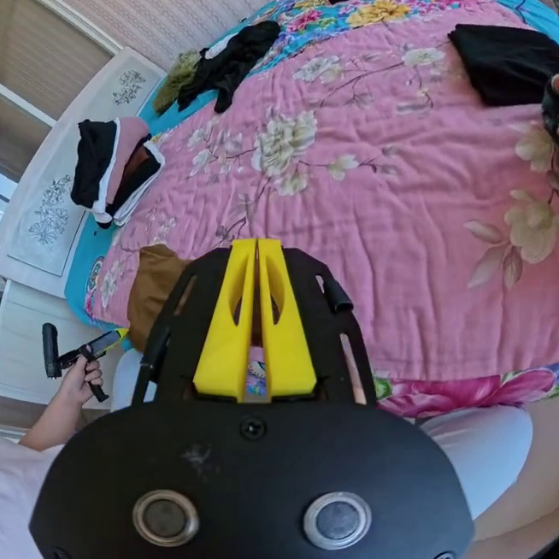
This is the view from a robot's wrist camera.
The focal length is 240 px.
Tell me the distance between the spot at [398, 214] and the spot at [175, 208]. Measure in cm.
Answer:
55.0 centimeters
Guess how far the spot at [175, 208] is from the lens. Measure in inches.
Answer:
23.6 inches
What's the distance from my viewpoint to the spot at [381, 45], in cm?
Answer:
36.5 centimeters
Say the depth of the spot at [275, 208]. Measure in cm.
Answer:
41.3 centimeters
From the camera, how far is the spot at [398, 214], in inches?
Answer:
11.6 inches
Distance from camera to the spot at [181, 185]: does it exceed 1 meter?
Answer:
No
